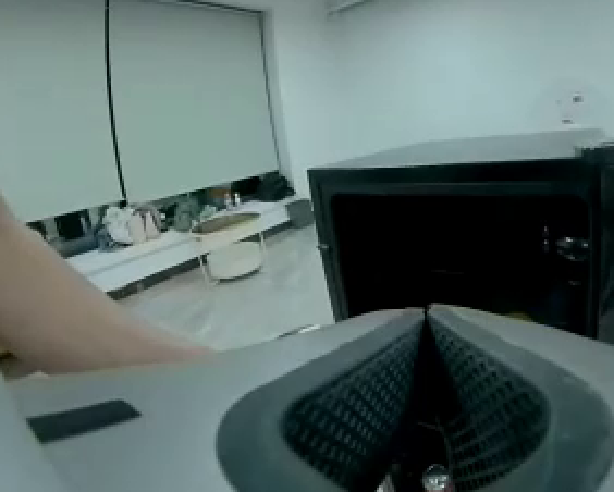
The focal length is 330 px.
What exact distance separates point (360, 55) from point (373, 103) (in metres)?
0.656

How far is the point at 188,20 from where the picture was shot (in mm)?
3001

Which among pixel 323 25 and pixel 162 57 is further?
pixel 323 25

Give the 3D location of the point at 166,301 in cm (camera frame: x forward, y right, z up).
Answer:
(278.9, -110.2, -45.5)

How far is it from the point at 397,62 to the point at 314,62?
1146 mm

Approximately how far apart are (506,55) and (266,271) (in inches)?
120.33

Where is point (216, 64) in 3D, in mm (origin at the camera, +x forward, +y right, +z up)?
(3340, -1084, 1846)

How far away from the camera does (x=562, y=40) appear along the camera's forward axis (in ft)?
6.435

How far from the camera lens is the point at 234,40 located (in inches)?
132.60

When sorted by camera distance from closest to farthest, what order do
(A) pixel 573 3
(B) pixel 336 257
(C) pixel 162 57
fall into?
(B) pixel 336 257 → (A) pixel 573 3 → (C) pixel 162 57

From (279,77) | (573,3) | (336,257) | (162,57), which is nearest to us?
(336,257)

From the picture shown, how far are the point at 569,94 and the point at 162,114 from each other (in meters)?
3.940

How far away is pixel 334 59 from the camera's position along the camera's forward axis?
3981mm

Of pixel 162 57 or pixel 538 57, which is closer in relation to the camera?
pixel 538 57

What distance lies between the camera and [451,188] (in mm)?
312

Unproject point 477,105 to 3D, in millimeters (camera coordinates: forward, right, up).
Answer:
(2816, 1687, 1395)

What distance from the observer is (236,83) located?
354.2 cm

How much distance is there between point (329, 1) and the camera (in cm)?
369.5

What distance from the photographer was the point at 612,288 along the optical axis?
0.194 m

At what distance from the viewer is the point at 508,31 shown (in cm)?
229.7

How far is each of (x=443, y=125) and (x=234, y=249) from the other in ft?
8.002

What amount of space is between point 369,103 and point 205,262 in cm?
254.8

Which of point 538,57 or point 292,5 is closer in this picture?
point 538,57
